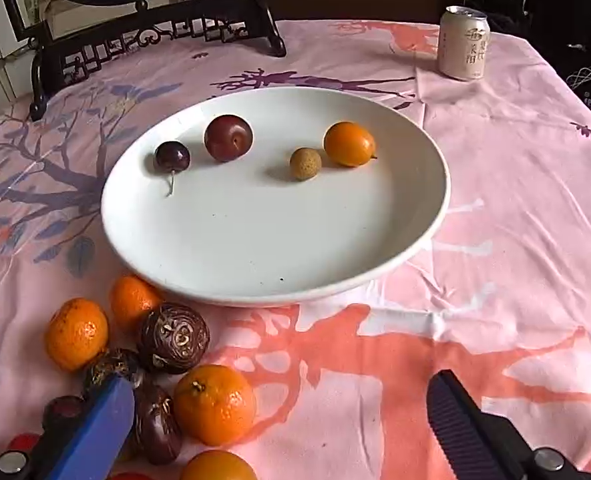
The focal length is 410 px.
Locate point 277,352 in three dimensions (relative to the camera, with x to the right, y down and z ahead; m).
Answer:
(-0.010, 0.064, 0.226)

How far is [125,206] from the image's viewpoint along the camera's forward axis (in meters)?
0.288

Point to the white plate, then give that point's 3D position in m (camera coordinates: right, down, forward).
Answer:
(395,229), at (0.067, -0.007, 0.272)

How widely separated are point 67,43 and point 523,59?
0.698 meters

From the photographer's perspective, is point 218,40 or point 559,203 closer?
point 559,203

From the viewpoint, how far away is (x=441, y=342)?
219 mm

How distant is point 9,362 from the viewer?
0.728 ft

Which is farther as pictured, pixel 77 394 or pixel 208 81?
pixel 208 81

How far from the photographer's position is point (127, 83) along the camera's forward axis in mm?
525

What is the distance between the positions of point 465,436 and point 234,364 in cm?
15.7

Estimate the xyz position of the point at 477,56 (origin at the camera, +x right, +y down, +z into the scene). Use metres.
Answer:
(0.229, -0.234, 0.445)

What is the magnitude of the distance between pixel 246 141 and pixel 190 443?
0.238 metres

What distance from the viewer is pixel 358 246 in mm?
270

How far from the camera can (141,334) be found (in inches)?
7.98

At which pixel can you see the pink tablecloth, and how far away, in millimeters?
(555, 298), 231 millimeters

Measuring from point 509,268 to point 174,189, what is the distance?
0.857ft

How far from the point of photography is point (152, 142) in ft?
1.122

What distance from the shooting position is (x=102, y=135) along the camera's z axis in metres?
0.426

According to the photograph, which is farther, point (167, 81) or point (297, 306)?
point (167, 81)
